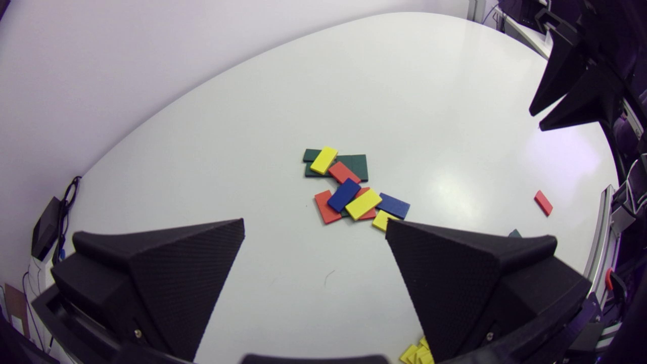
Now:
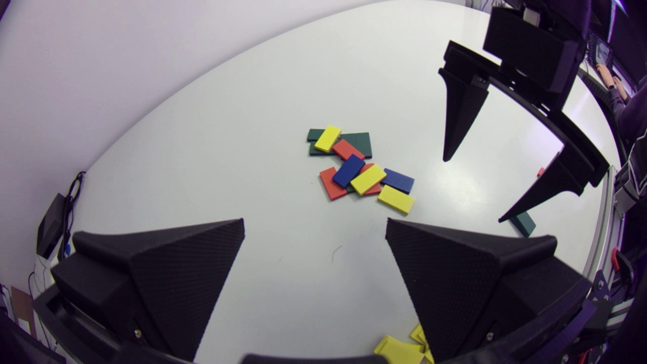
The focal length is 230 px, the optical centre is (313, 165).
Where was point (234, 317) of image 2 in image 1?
[227, 334]
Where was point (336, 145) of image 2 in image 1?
[332, 167]
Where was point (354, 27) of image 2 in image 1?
[355, 39]
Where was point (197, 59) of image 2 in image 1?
[196, 67]
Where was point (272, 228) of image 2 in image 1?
[266, 250]
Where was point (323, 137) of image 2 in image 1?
[319, 158]
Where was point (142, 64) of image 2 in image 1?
[140, 71]
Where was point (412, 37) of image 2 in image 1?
[413, 51]
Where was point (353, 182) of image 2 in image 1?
[348, 206]
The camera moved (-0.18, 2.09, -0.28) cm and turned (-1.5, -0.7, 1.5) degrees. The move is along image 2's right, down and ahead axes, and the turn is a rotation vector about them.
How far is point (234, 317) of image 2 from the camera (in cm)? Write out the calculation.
Match in image 1: (227, 334)
Lens distortion: too large to triangulate
Depth: about 21.3 cm
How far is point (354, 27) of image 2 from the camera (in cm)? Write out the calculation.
Match in image 1: (355, 39)
Lens distortion: too large to triangulate
Depth: about 54.0 cm
